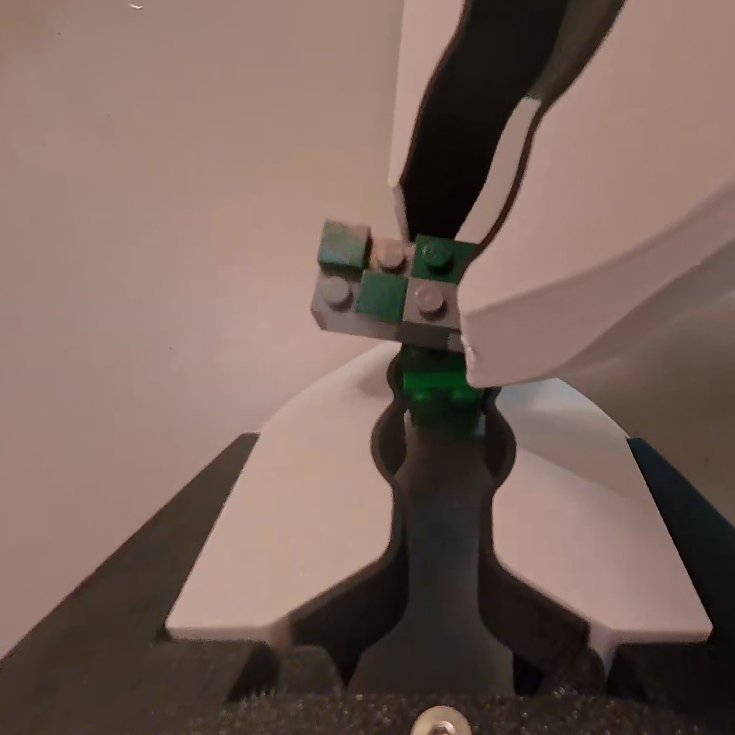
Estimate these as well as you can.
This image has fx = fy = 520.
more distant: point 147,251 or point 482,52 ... Point 147,251
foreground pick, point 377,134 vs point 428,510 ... Point 428,510
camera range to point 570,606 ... 0.06 m
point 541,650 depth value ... 0.07 m
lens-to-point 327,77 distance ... 0.22 m
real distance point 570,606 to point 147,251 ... 0.18 m
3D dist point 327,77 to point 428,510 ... 0.17 m
